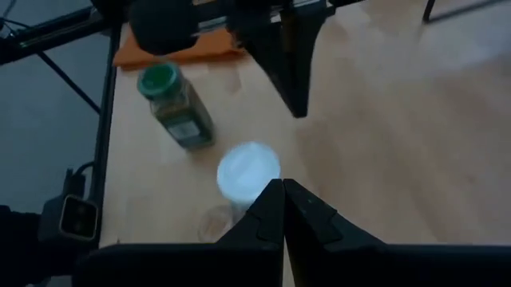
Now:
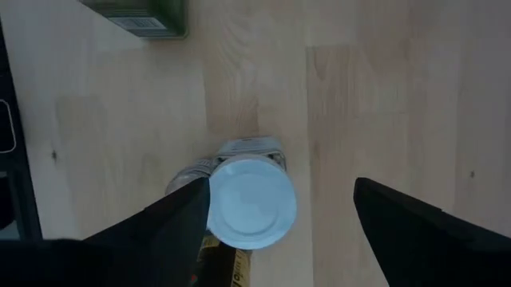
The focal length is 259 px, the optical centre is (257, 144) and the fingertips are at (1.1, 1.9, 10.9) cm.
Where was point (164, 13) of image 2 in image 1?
[197, 119]
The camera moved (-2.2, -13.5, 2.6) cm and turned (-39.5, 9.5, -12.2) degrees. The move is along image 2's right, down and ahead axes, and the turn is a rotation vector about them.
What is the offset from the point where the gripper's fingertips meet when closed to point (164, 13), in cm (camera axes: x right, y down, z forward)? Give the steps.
In image 1: (197, 119)
Lens distortion: small
Without the rotation = (197, 119) rotated by (39.5, -9.5, 12.2) degrees = (145, -155)
Parallax in y = -155 - 13 = -168 px
Pixels from centre = -155 - 144 = -299 px
Depth = (focal length * move down - pixels from centre * move ahead) / parallax = (259 * (-13.5) - (-299) * 2.6) / (-168) = (-3496.5 - (-777.4)) / (-168) = -2719.1 / (-168) = 16.2 cm
Right of the camera ≈ -5.9 cm
Down from the camera ≈ -8.4 cm
Offset = (right, down, depth) - fingertips = (-5.9, -8.4, 16.2) - (1.1, 1.9, 10.9) = (-7.0, -10.3, 5.3) cm
Between the fingers? no
